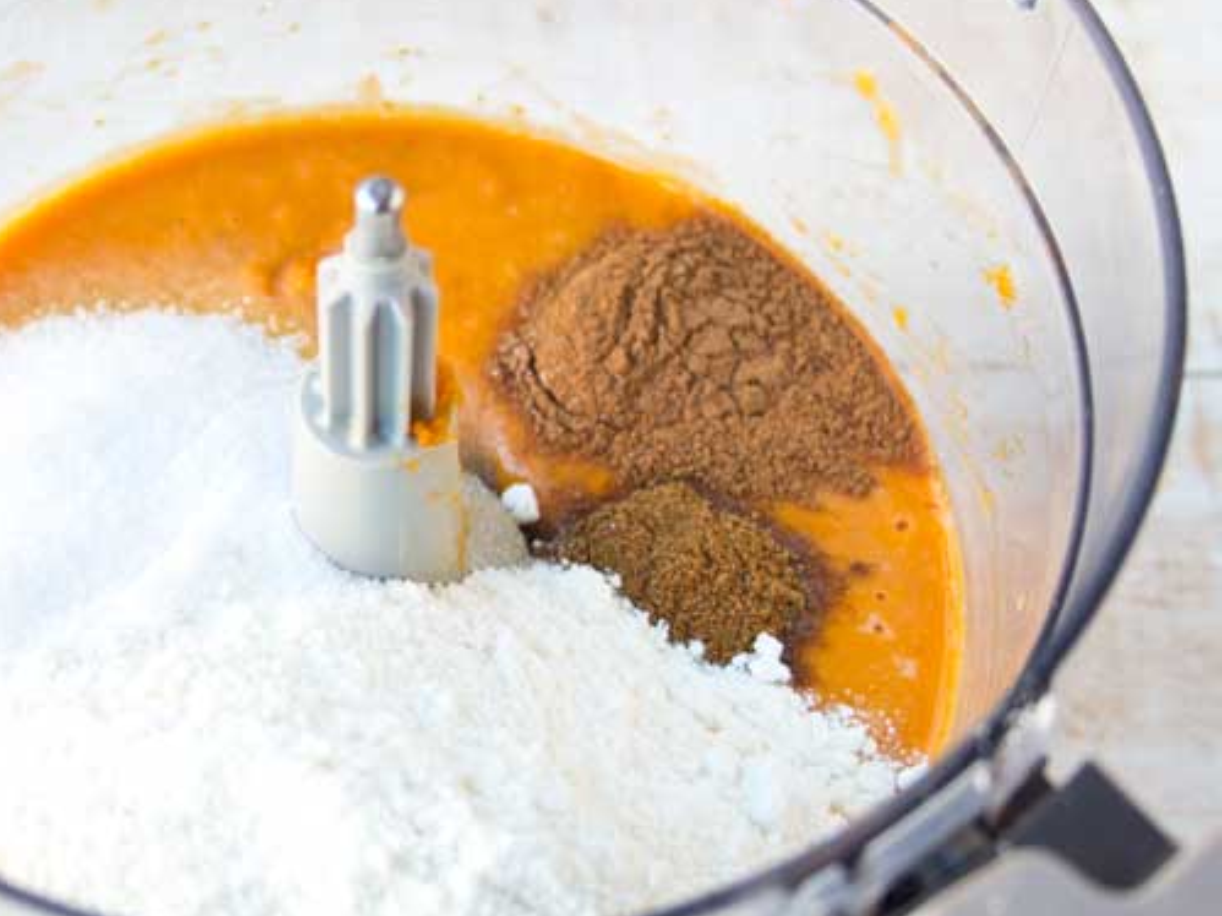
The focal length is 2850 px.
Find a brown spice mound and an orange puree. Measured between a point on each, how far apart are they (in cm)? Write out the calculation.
Brown spice mound: at (701, 366), depth ≈ 41.8 cm
Orange puree: at (486, 258), depth ≈ 43.4 cm
Difference in the image plane ≈ 3.5 cm
Depth difference = 43.4 − 41.8 = 1.6 cm
Distance = √(difference in the image plane² + depth difference²) = √(3.5² + 1.6²) = 3.8 cm
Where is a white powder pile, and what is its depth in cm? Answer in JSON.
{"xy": [243, 667], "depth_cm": 36.7}
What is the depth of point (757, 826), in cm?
37.1
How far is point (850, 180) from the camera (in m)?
0.444
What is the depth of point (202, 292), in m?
0.432
